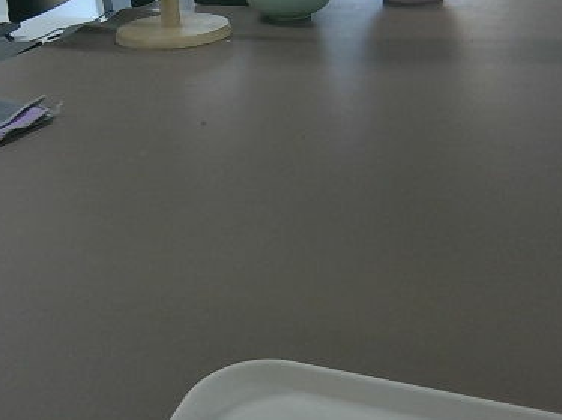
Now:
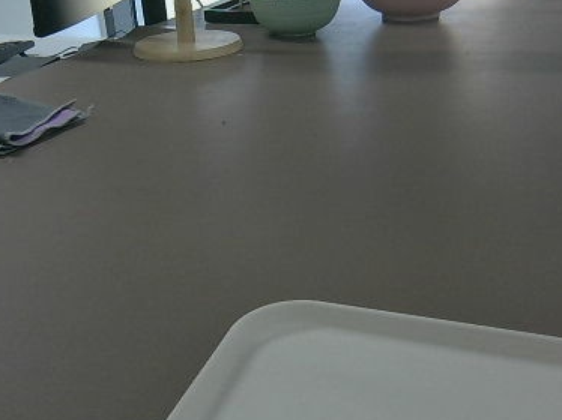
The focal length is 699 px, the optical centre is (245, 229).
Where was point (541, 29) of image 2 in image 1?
[553, 12]
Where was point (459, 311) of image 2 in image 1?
[458, 369]
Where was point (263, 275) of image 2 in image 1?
[233, 317]
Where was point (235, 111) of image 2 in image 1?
[217, 108]
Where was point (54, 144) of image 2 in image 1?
[19, 147]
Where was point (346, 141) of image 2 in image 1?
[337, 146]
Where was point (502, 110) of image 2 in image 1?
[511, 108]
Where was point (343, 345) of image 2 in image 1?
[320, 417]
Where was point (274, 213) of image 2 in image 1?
[251, 236]
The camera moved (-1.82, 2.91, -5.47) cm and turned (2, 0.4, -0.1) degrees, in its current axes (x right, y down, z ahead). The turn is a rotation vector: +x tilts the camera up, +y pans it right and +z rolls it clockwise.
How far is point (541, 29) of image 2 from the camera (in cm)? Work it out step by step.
In image 1: (553, 12)
Lens distortion: small
Without the rotation = (553, 12) rotated by (-2, -0.4, 0.1) degrees = (544, 40)
Disparity in y = 40 - 29 = 11 px
Pixels from centre = 40 - 229 = -189 px
Depth = (focal length * move down - pixels from centre * move ahead) / disparity = (699 * 2.91 - (-189) * (-5.47)) / 11 = (2034.09 - 1033.83) / 11 = 1000.26 / 11 = 90.9 cm
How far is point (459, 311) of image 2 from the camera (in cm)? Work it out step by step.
In image 1: (458, 369)
Lens distortion: small
Without the rotation = (458, 369) rotated by (-2, -0.4, 0.1) degrees = (454, 395)
Disparity in y = 395 - 311 = 84 px
Pixels from centre = 395 - 229 = 166 px
Depth = (focal length * move down - pixels from centre * move ahead) / disparity = (699 * 2.91 - 166 * (-5.47)) / 84 = (2034.09 - (-908.02)) / 84 = 2942.11 / 84 = 35.0 cm
